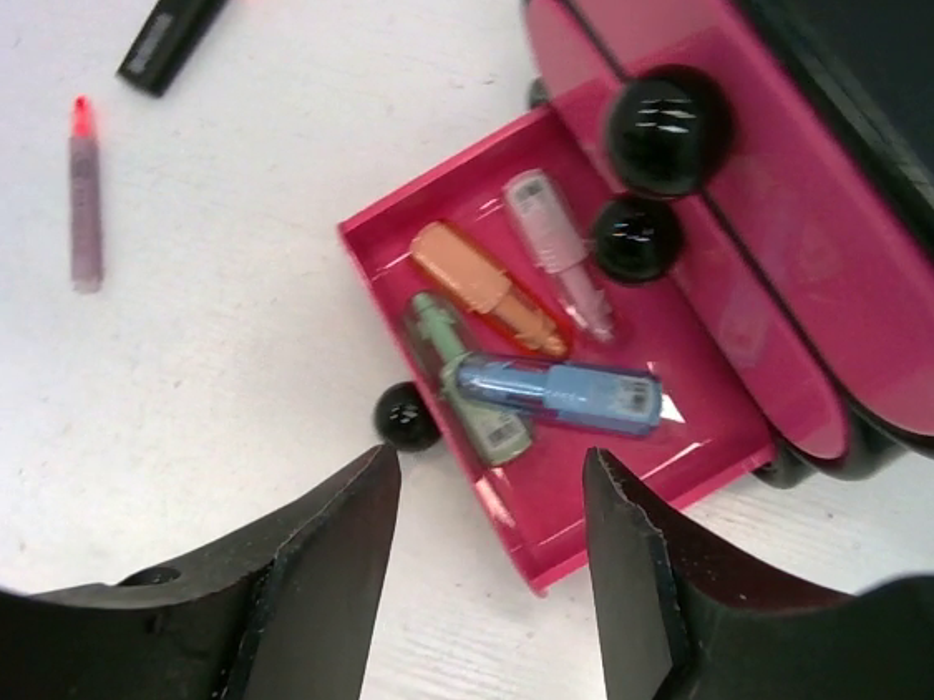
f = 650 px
I'd like to know the width of the black round knob seen at (666, 130). Reply in plain English. Roughly 2.8 cm.
From the lowest pink drawer seen at (467, 191), how far is the black round knob seen at (666, 130)? Reply in plain English. roughly 16.2 cm
